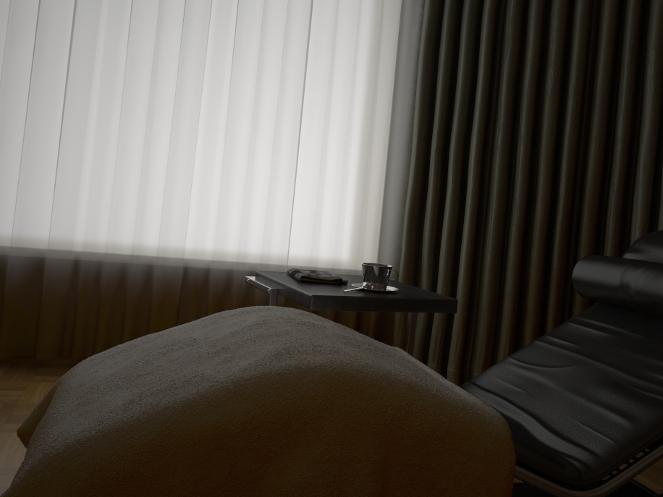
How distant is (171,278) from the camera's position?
109 inches

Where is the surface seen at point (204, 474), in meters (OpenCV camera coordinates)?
(-0.19, 0.34, 1.01)

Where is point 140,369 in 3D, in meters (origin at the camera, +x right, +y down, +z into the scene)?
(-0.37, 0.23, 1.25)

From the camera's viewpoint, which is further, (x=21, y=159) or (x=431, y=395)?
(x=21, y=159)

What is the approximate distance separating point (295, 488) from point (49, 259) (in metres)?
1.95

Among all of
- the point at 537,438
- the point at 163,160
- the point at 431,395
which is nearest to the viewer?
the point at 431,395

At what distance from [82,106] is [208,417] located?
1.98m

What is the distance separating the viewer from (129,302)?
107 inches

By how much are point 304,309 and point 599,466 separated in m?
1.81

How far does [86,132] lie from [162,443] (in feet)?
6.48

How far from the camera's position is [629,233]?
260 centimetres

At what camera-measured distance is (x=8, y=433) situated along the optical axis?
1.97 meters

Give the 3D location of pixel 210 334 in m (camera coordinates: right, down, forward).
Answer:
(-0.26, 0.18, 1.37)

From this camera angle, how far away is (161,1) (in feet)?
8.65

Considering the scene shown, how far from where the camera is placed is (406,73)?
9.77ft

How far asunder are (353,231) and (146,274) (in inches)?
37.2

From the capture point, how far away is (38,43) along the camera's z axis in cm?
253

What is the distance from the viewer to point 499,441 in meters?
1.15

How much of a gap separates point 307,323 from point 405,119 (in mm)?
1817

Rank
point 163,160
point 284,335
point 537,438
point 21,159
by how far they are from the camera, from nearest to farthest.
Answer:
point 284,335
point 537,438
point 21,159
point 163,160

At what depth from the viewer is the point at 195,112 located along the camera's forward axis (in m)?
2.73

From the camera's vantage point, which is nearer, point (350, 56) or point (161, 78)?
point (161, 78)

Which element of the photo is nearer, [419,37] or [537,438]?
[537,438]
